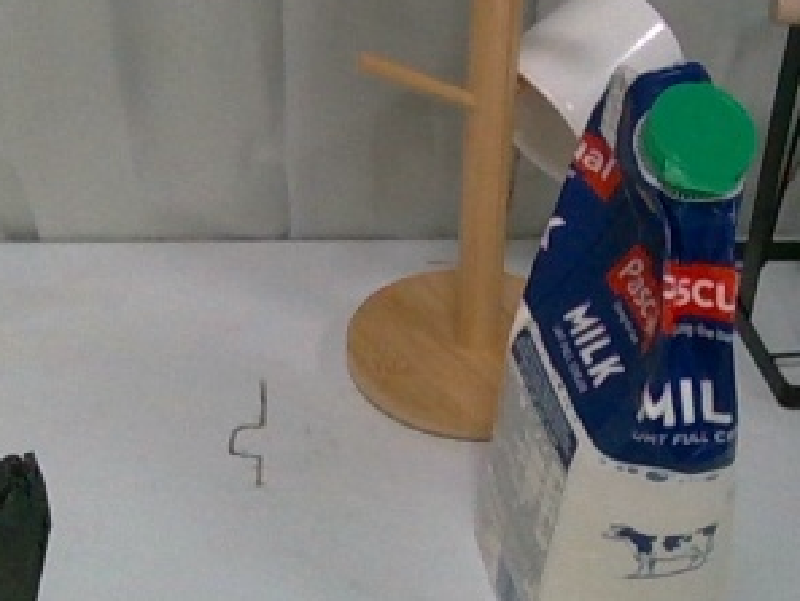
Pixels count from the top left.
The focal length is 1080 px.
### Is it false that the green cap @ (696, 130) is bigger than the milk carton @ (604, 505) in real life?
A) yes
B) no
A

### Pushing the milk carton @ (604, 505) from its right side in the image, would it travel toward the edge or the middle of the photo?
A) the edge
B) the middle
B

